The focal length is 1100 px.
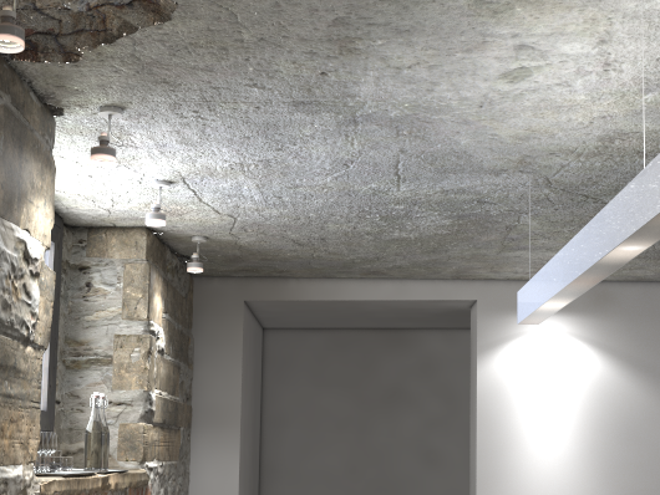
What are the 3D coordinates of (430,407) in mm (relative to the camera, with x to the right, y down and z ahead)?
(669, 1073, 7413)

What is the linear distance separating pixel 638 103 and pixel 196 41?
126 centimetres

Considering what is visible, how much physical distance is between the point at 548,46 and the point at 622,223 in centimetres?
55

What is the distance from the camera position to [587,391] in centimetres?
606

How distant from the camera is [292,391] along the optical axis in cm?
745

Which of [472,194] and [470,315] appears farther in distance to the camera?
[470,315]

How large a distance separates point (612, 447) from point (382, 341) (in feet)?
6.35

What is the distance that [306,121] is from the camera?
334cm

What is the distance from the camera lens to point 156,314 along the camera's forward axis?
16.4ft

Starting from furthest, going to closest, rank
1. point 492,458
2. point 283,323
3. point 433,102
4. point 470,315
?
point 283,323 → point 470,315 → point 492,458 → point 433,102

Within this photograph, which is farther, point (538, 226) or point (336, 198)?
point (538, 226)

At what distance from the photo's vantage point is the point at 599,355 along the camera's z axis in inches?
240

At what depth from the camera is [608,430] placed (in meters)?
6.02

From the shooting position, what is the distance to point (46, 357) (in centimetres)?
449

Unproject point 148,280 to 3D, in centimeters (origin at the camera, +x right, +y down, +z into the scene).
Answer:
(-80, 14, 483)

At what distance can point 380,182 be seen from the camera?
13.3 ft

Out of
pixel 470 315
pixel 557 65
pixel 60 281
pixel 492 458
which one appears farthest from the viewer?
pixel 470 315

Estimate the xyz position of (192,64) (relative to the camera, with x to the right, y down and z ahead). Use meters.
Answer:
(-0.35, -0.47, 2.86)

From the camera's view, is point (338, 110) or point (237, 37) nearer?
point (237, 37)

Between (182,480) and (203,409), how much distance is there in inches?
18.8

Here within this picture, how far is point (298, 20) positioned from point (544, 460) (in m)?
4.00

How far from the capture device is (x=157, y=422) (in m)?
4.99

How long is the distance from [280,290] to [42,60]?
347 cm
